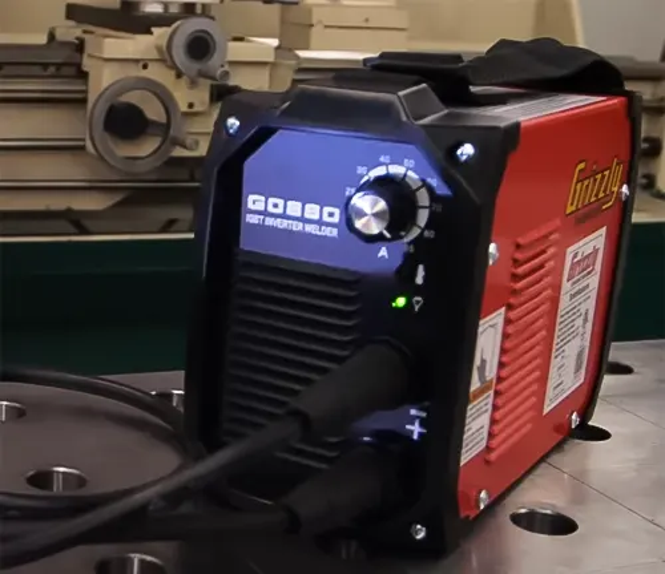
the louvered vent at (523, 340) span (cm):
13
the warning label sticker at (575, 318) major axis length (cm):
11
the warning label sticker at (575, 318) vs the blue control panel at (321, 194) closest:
blue control panel
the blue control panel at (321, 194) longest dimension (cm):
10
